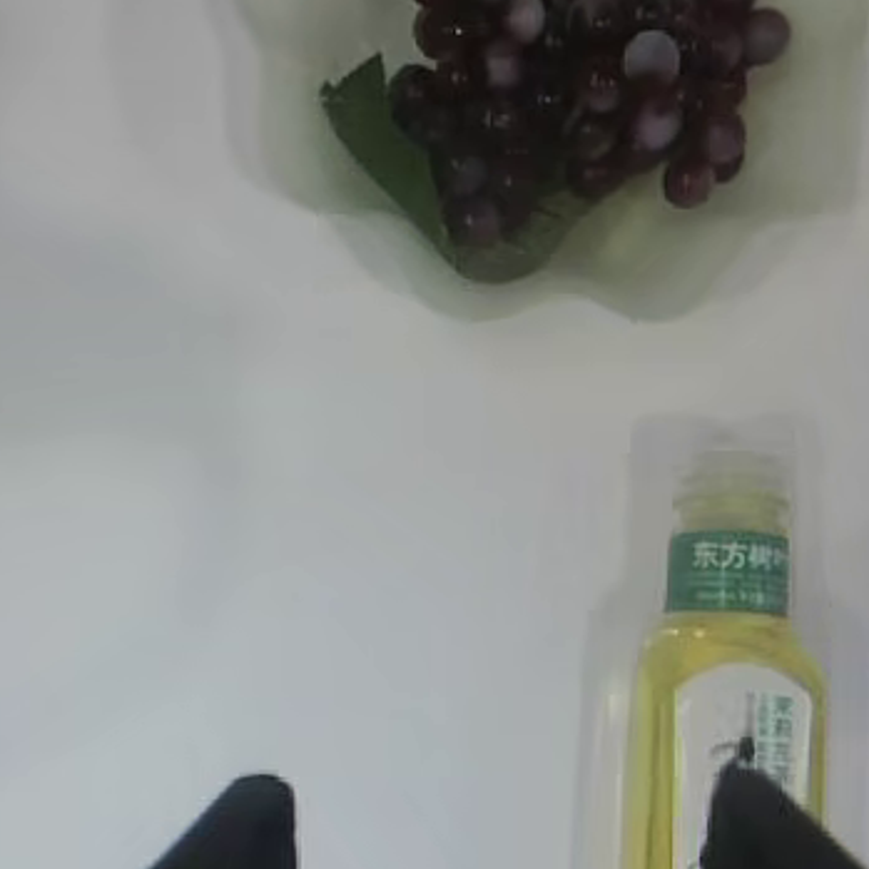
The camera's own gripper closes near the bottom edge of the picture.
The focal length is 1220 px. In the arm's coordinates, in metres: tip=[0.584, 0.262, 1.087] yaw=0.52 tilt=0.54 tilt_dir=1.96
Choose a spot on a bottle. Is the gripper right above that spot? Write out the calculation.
Bottle: at (730, 688)
Where the gripper would land: (415, 775)
Gap right in the image ≈ 0.097 m
Gap up in the image ≈ 0.030 m
Image right, in the arm's axes = (cos(yaw), sin(yaw)) = (cos(0.52), sin(0.52)) = (0.868, 0.497)
Image up, in the arm's axes = (-sin(yaw), cos(yaw)) = (-0.497, 0.868)
Move = gap right × image right + gap up × image up = 0.097 × (0.868, 0.497) + 0.030 × (-0.497, 0.868) = (0.069, 0.074) m
Target = tip + move = (0.584, 0.262) + (0.069, 0.074) = (0.653, 0.336) m
Distance to move = √(0.069² + 0.074²) = 0.101 m
Lined up (within 0.02 m)? 0.101 ≥ 0.02, so no
